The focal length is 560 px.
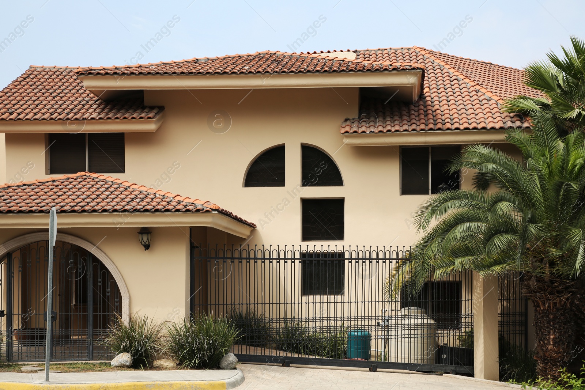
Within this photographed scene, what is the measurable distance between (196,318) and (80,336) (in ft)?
9.12

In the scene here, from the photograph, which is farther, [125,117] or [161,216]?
[125,117]

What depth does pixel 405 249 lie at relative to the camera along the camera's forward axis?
14.6 meters

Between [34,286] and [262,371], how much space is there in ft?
22.2

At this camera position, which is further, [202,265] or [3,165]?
[3,165]

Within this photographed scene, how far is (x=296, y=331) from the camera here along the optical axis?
13.1m

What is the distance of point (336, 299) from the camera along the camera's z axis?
13.9 metres

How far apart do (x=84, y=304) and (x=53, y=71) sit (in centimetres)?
768

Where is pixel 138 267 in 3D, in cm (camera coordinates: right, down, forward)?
(-318, 150, 1162)

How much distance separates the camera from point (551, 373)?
1113 cm

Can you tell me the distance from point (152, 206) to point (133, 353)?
2826mm

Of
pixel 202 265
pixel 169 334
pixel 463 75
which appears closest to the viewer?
pixel 169 334

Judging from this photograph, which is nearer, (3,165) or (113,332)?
(113,332)

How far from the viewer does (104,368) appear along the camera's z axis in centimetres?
1052

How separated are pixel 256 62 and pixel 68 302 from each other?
8542 mm

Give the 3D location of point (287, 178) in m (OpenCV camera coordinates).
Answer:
(-0.12, -0.43, 15.03)

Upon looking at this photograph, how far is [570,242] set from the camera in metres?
10.2

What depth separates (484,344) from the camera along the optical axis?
1219 centimetres

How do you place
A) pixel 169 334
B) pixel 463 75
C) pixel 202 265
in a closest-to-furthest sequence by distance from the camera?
pixel 169 334 < pixel 202 265 < pixel 463 75

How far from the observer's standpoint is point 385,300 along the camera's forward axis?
551 inches

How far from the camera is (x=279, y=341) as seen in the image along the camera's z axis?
12539 millimetres

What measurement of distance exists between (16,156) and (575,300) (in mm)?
14185

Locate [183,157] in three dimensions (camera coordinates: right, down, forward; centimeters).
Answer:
(-294, -102, 1521)
